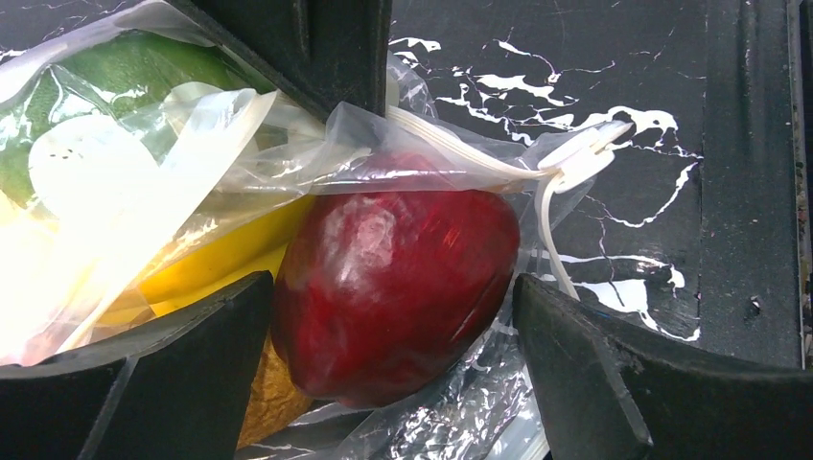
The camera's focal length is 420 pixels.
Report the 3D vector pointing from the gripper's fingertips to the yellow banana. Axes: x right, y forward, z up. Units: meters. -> -0.053, -0.021, 0.010
